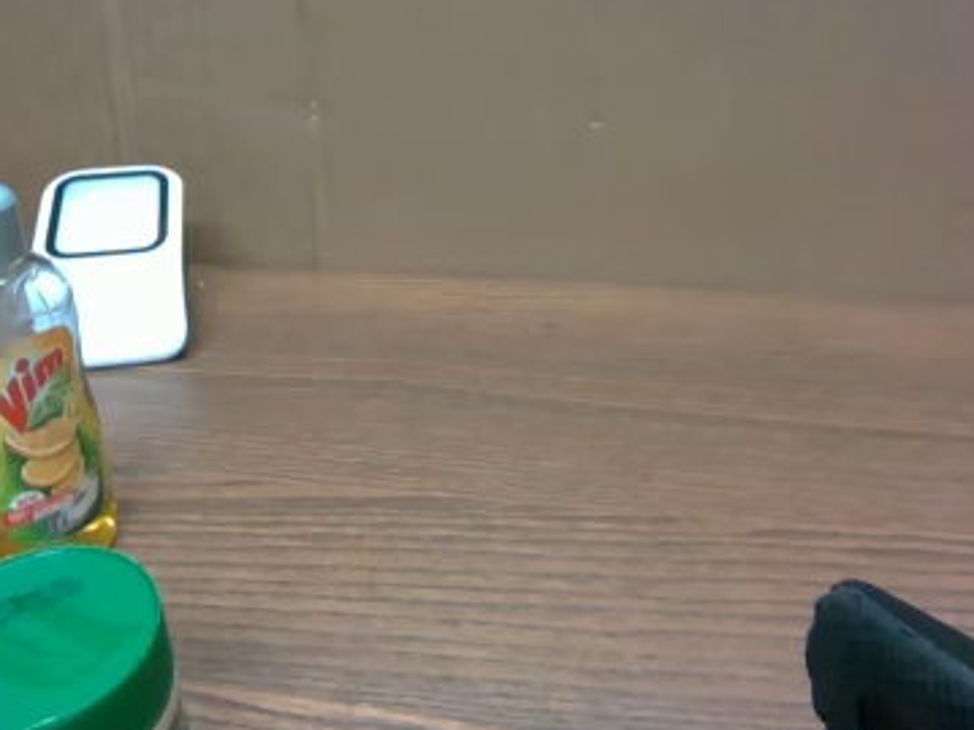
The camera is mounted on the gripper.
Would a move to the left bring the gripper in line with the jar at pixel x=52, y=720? Yes.
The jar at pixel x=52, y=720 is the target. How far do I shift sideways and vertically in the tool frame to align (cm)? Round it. 8 cm left; 11 cm down.
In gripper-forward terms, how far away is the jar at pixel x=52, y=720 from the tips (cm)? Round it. 7 cm.
